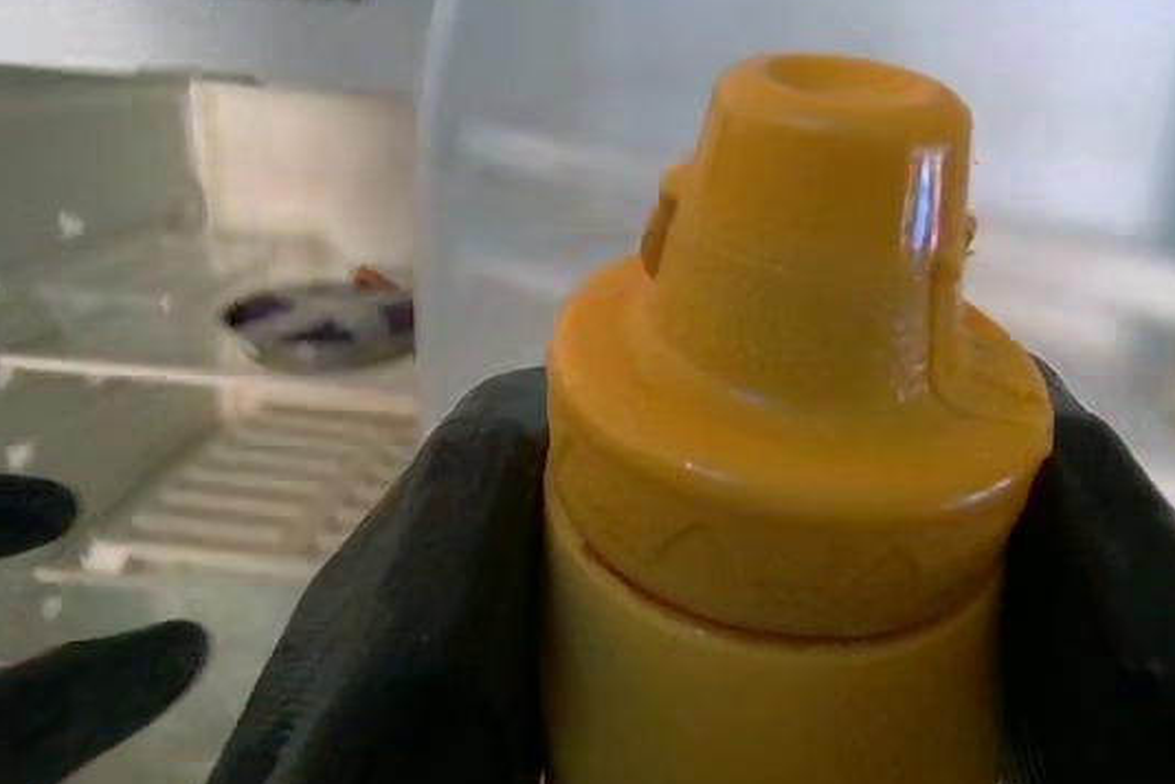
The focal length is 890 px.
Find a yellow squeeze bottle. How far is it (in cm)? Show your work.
Location: (804, 438)
Opposite edges: (550, 459), (1037, 466)
Apparent span = √((1037 - 550)² + (466 - 459)²) = 487 px
True span ≈ 3.5 cm
Distance from the camera = focal length × true span / apparent span = 890 × 3.5 / 487 = 6.4 cm
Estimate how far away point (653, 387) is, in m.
0.062
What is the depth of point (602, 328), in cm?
6.8
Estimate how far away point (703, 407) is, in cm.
6.0
